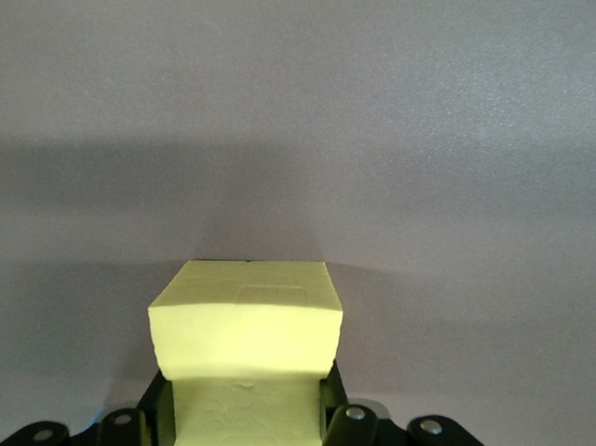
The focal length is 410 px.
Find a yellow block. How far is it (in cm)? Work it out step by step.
Location: (244, 332)
Edge pixels: (159, 365), (330, 367)
Apparent size = sqrt((330 - 159)^2 + (367 - 365)^2) = 171 px
True size ≈ 5.5 cm
Distance = focal length * true size / apparent size = 410 * 5.5 / 171 = 13.2 cm
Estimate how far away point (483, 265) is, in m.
0.182
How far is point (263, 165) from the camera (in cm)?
17.9
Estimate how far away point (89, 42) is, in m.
0.174
